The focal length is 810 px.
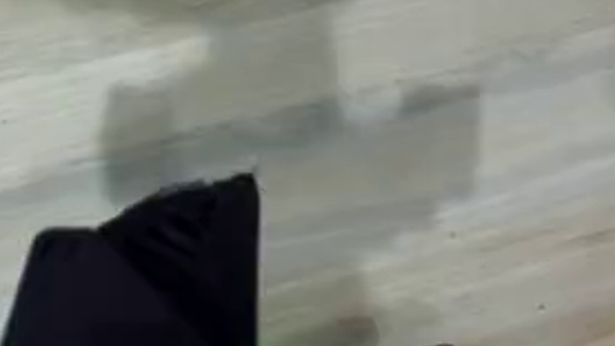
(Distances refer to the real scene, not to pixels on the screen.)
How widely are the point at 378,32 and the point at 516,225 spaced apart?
133mm

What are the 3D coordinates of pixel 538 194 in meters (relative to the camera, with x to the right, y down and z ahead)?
(0.126, 0.011, 0.454)

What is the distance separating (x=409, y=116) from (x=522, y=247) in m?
0.100

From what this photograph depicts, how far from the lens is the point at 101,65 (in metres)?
0.399

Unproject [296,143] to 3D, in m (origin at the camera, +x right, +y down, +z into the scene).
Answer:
(-0.006, -0.016, 0.424)

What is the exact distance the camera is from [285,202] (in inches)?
16.89

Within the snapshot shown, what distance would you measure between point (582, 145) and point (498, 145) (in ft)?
0.158

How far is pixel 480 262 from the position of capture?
45.6cm

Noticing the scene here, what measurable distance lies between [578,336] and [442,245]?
9.9 cm

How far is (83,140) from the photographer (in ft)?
1.327

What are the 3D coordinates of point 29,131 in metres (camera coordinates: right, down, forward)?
(-0.140, -0.021, 0.399)

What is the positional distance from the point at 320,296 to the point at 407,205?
0.068m

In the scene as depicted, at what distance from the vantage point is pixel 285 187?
0.428 meters

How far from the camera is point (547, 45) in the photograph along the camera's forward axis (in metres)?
0.438

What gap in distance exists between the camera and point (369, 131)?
43.0 centimetres

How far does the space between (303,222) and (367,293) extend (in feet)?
0.179

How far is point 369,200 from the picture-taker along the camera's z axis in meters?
0.437

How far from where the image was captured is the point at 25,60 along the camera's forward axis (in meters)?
0.392
